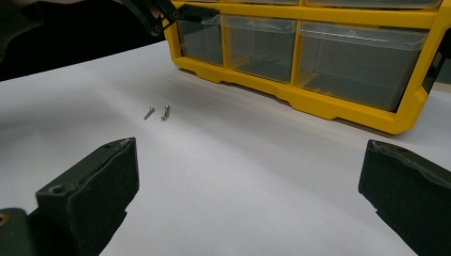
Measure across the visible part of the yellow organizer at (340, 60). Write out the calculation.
True size ≈ 36.3 cm
Edge pixels: (179, 67), (430, 67)
Size in pixels = 430 − 179 = 251 px
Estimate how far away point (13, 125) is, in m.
0.320
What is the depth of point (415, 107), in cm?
21.3
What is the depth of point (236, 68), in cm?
36.0
